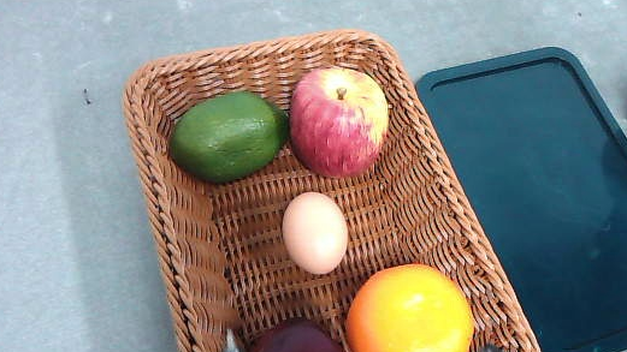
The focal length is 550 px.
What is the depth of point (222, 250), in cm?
38.5
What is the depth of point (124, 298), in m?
0.37
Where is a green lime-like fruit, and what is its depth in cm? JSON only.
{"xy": [231, 133], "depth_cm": 36.7}
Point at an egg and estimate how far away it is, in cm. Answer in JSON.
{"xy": [314, 227], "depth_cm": 35.9}
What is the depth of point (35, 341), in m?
0.35
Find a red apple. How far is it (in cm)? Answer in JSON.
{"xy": [338, 103], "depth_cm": 36.4}
